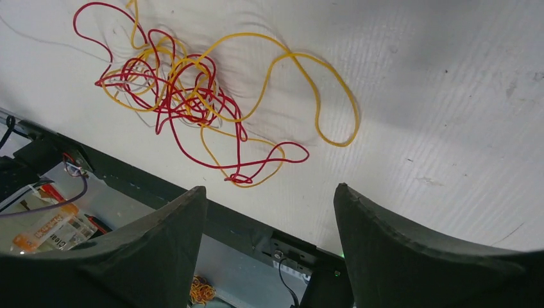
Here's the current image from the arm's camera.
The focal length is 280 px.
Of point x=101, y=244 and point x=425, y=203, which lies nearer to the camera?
Point x=101, y=244.
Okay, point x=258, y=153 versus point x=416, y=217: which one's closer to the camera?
Point x=416, y=217.
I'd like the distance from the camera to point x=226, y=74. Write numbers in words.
Twenty-three centimetres.
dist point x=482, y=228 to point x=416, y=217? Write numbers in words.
Five centimetres.
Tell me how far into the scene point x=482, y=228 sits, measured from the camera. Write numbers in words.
Twenty-two centimetres.
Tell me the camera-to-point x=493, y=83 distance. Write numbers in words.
Fifteen centimetres.
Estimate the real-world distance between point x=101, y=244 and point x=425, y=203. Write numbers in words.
Twenty-three centimetres.
